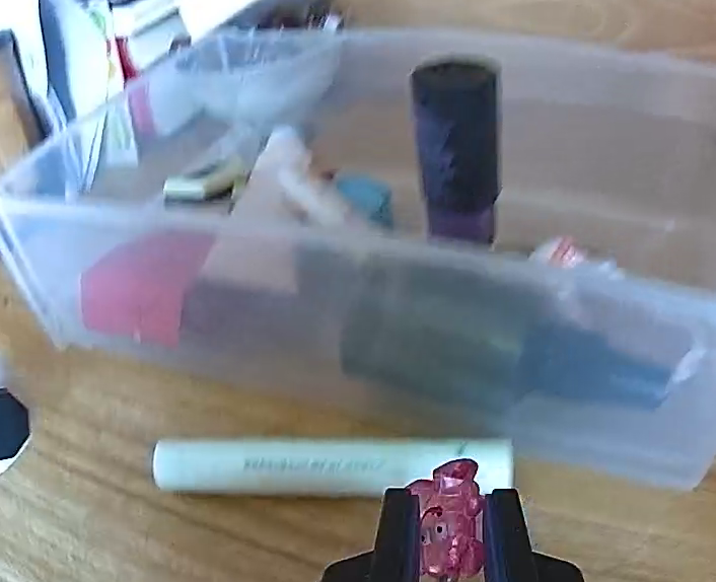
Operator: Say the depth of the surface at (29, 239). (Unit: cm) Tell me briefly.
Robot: In camera coordinates, the surface at (29, 239) has a depth of 20 cm.
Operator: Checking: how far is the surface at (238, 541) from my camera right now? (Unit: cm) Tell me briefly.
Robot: The surface at (238, 541) is at a depth of 17 cm.
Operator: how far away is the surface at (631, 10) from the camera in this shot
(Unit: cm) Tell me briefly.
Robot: The surface at (631, 10) has a depth from the camera of 31 cm.
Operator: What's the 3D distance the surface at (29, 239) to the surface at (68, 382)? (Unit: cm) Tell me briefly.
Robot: The real-world distance between the surface at (29, 239) and the surface at (68, 382) is approximately 6 cm.
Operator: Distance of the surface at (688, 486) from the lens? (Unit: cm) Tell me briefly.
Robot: The surface at (688, 486) lies at roughly 16 cm from the camera.
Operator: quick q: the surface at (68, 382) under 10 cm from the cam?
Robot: no
